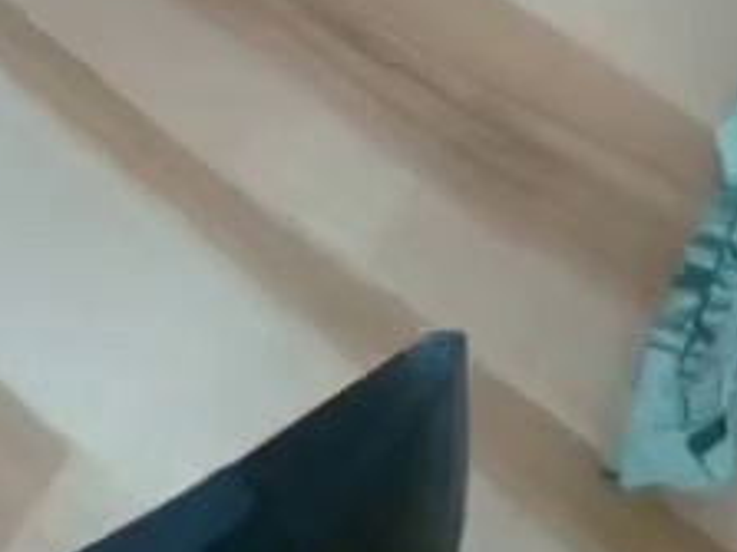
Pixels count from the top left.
lens-to-point (x=275, y=530) distance ... 6.9 cm
camera proximity point (x=510, y=246) vs point (x=87, y=186) ... point (x=510, y=246)
point (x=100, y=414) z-depth ... 16.3 cm
point (x=603, y=381) depth ... 13.8 cm
depth of point (x=431, y=457) ... 8.8 cm
point (x=199, y=447) camera range ... 15.7 cm
point (x=199, y=447) → point (x=603, y=381) length ... 5.7 cm
